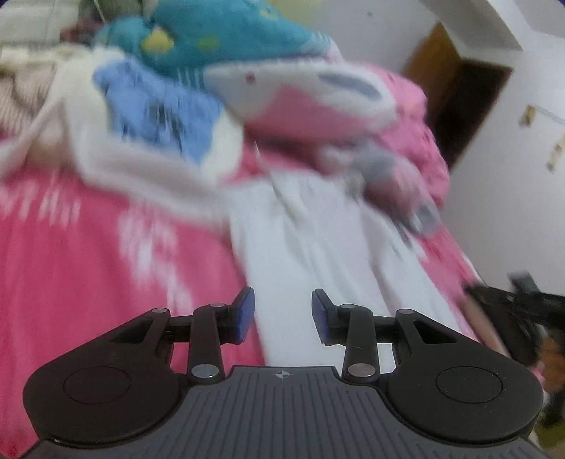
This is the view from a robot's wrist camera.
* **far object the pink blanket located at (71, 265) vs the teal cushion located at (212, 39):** the teal cushion
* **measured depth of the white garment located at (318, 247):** 384 millimeters
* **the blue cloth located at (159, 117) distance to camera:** 316 millimeters
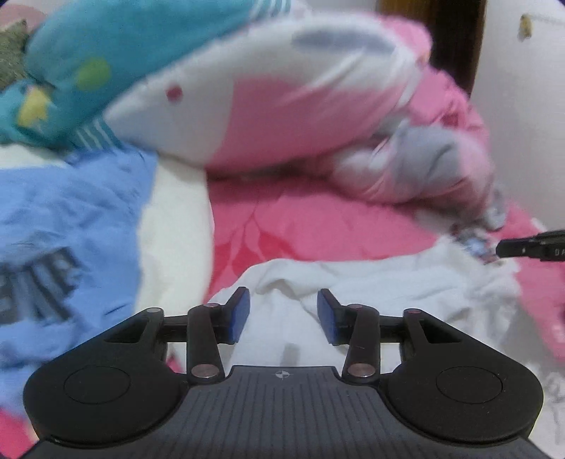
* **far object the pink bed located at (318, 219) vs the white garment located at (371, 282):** the pink bed
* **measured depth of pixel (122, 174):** 246 millimeters
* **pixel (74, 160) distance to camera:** 233 millimeters
